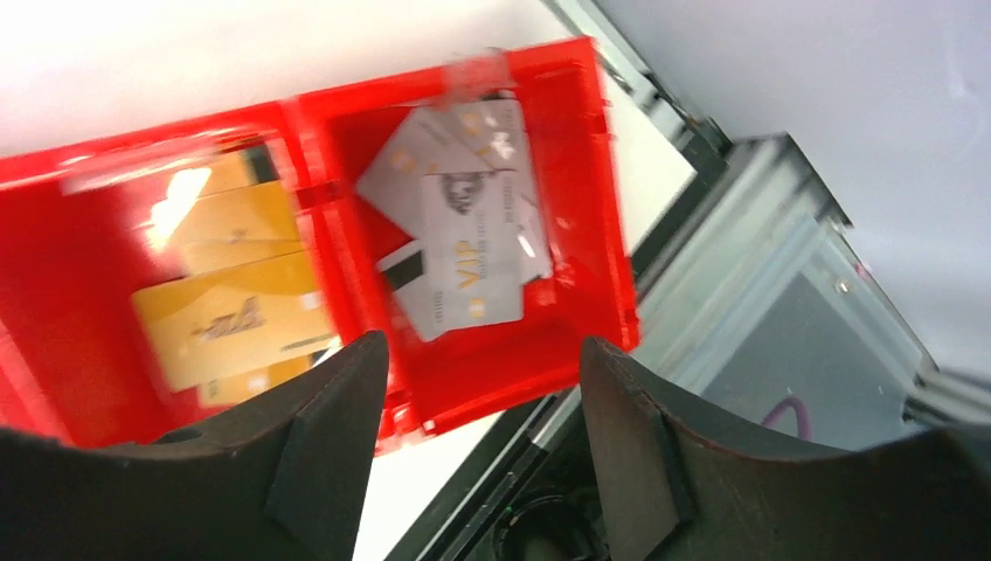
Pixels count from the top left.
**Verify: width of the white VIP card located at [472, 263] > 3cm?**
yes

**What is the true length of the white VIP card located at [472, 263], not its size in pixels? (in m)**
about 0.085m

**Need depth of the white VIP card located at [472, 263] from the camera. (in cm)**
about 28.2cm

